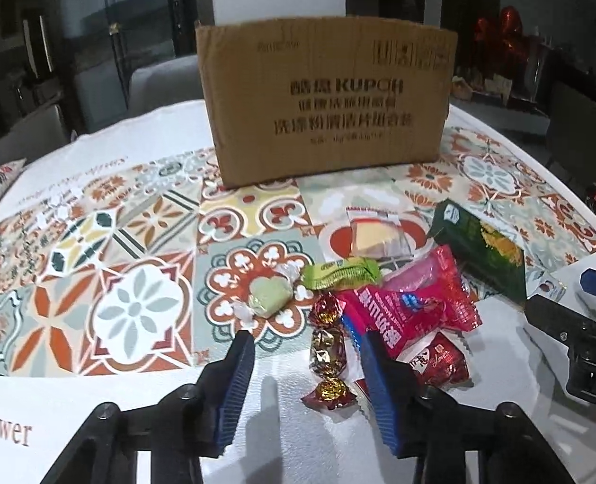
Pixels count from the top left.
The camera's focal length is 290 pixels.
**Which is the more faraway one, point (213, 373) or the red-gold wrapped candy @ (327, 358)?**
The red-gold wrapped candy @ (327, 358)

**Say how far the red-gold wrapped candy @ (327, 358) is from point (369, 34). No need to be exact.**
236 mm

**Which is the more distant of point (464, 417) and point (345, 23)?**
Point (345, 23)

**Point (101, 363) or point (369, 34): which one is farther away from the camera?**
Point (369, 34)

